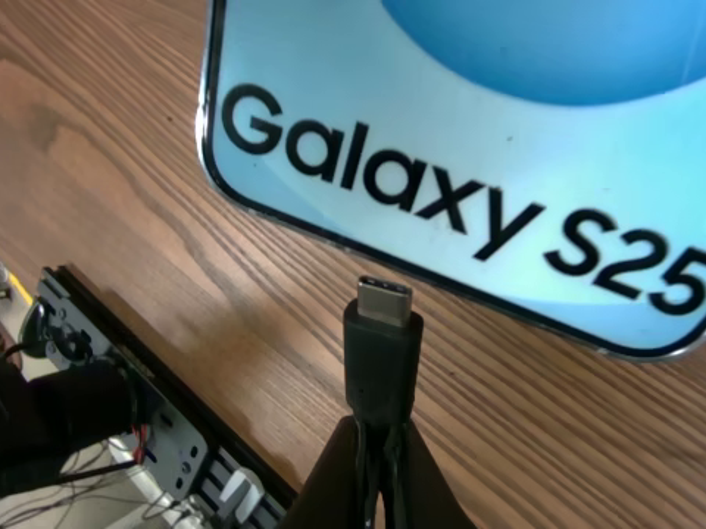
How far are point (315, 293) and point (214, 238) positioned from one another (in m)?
0.10

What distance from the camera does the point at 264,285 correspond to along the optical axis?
1.152ft

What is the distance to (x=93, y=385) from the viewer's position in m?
0.36

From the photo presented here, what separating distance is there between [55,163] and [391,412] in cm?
48.5

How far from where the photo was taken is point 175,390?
394 mm

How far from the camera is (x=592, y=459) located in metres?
0.25

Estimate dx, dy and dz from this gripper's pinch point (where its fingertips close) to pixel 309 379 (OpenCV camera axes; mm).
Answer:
(-35, 47, 244)

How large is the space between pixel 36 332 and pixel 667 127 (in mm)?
513

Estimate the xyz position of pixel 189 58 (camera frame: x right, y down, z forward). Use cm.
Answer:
(-12.4, -15.7, 36.7)

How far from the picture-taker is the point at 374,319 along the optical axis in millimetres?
86

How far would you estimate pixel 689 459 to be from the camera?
22.9 cm

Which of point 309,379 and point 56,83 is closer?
point 309,379

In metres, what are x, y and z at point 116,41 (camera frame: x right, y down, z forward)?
(-0.196, -0.185, 0.404)

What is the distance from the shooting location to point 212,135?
2.47 inches

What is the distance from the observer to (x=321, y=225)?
64mm

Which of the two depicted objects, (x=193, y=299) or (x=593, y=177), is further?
(x=193, y=299)

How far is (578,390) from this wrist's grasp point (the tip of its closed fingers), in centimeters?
19.9

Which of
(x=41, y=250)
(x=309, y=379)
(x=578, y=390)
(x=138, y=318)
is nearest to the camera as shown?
(x=578, y=390)

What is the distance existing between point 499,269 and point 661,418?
0.24 meters

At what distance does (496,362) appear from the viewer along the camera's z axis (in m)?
0.27

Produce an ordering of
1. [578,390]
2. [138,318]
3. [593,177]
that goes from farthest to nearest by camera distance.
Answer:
[138,318]
[578,390]
[593,177]

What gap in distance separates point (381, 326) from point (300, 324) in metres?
0.26

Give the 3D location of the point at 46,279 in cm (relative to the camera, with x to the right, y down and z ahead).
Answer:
(-28.1, 1.4, 45.0)

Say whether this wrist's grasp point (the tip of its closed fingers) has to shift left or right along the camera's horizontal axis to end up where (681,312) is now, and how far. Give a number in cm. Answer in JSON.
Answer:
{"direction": "right", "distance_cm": 3.4}

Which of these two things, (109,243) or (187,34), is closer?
(187,34)

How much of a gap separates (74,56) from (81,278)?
19.9cm

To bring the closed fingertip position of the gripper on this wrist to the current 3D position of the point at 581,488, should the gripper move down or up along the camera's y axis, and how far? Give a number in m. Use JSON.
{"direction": "down", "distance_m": 0.089}
